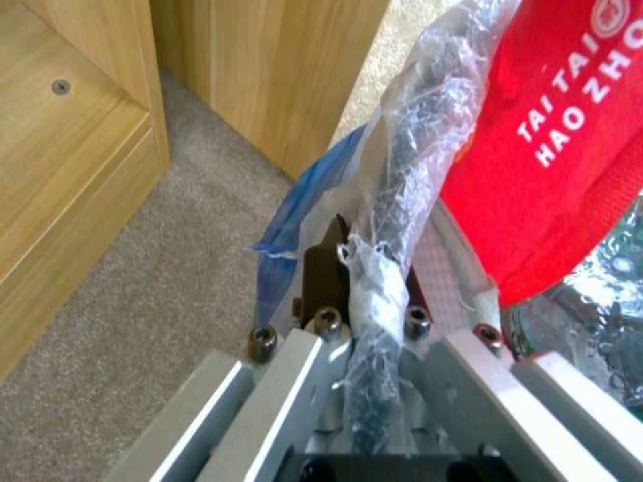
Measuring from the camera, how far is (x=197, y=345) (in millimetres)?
324

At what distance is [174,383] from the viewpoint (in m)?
0.307

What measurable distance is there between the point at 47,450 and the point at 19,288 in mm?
98

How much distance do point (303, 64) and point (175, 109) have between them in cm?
18.8

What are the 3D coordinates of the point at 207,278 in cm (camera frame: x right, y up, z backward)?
(-11.9, -2.8, -34.4)

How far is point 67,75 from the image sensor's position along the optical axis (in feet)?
0.971

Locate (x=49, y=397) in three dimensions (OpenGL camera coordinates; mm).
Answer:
(-220, -94, -262)

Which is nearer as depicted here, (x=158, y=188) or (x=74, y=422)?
(x=74, y=422)

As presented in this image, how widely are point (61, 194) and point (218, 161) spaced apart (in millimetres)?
156

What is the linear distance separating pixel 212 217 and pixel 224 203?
1.8cm

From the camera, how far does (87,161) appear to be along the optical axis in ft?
0.914

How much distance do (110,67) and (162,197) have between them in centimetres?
10.4

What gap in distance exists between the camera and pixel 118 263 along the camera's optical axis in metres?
0.316

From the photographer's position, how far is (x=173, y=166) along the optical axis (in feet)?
1.218

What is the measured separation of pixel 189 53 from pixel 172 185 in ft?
0.373

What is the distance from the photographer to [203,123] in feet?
1.295

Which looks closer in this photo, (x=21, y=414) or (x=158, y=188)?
(x=21, y=414)

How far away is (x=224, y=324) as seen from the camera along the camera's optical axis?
33.8 centimetres

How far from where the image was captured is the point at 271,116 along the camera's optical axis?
359 mm

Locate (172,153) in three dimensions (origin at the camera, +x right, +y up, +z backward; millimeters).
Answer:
(-171, 79, -376)
